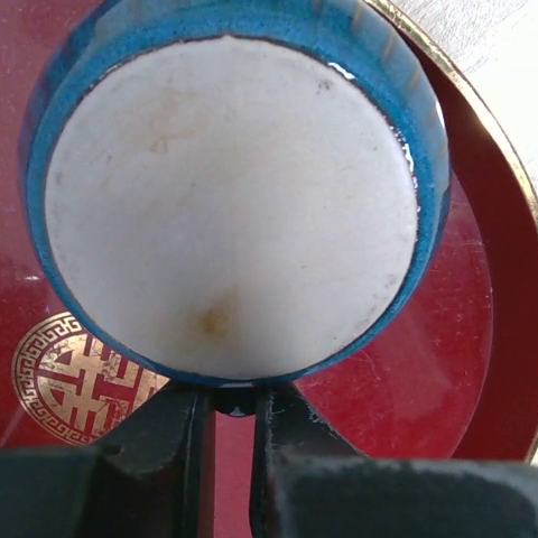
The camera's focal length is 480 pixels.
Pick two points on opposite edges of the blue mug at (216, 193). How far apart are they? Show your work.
True span ≈ 7.3 cm
Edges: (24, 193), (447, 193)
Apparent span = 447 − 24 = 423 px
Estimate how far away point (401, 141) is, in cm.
7.5
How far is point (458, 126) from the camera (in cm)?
12.3
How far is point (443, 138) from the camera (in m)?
0.086
